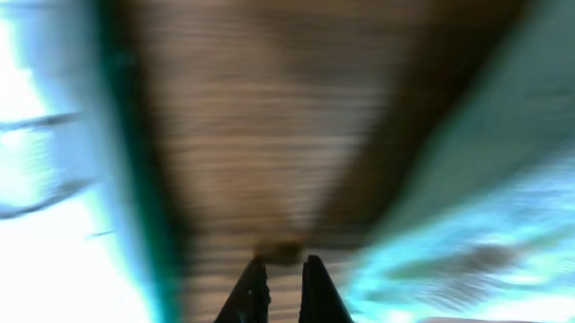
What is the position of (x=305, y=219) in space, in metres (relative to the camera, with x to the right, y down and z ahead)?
(0.005, 0.016, 0.094)

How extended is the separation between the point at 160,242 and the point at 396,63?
0.237ft

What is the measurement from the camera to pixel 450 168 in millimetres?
92

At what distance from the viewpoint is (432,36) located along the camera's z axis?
2.94 inches

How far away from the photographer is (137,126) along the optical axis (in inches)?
2.82

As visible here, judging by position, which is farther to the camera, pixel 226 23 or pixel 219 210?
pixel 219 210

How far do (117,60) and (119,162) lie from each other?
0.072 feet

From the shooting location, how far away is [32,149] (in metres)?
0.067

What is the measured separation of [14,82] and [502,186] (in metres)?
0.117

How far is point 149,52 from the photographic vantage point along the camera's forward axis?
65 mm

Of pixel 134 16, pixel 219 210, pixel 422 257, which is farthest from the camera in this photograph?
pixel 422 257

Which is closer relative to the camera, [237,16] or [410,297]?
[237,16]

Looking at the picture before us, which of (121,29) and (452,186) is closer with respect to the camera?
(121,29)

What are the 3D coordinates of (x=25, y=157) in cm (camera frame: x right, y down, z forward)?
(-5.2, -0.1, 6.8)

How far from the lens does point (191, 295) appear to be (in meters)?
0.101

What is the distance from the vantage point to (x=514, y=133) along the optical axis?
88 mm

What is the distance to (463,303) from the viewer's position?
0.393ft

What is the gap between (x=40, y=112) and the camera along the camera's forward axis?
2.54 inches

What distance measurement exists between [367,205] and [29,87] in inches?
3.22

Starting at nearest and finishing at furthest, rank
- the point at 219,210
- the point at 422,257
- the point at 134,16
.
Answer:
the point at 134,16 < the point at 219,210 < the point at 422,257

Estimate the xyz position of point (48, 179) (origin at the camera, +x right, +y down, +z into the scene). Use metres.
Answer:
(-0.050, 0.004, 0.071)

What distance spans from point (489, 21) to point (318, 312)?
0.072 m

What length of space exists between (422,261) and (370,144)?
49mm
